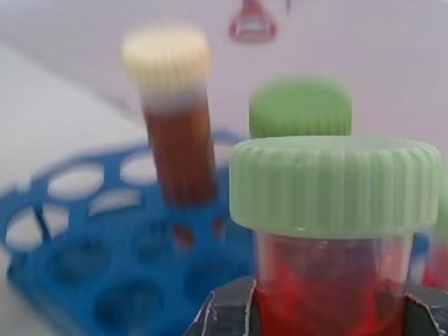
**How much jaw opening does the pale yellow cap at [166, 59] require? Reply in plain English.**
To grasp the pale yellow cap at [166, 59], the gripper must open about 1.3 inches.

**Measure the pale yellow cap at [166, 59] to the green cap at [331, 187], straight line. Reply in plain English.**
The real-world distance between the pale yellow cap at [166, 59] and the green cap at [331, 187] is approximately 5.9 inches.

